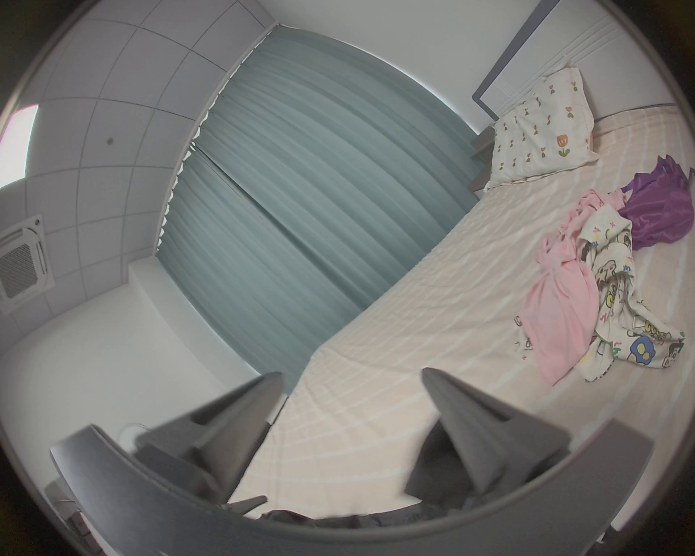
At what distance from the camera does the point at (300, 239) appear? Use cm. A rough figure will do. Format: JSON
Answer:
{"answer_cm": 152}
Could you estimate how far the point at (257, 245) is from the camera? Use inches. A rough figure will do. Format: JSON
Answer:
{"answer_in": 64}
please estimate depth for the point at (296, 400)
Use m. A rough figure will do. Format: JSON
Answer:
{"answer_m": 0.88}
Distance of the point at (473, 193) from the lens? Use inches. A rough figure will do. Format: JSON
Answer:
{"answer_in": 46}
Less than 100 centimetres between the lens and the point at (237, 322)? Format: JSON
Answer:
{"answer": false}
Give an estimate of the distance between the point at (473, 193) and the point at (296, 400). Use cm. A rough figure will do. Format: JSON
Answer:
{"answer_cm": 181}
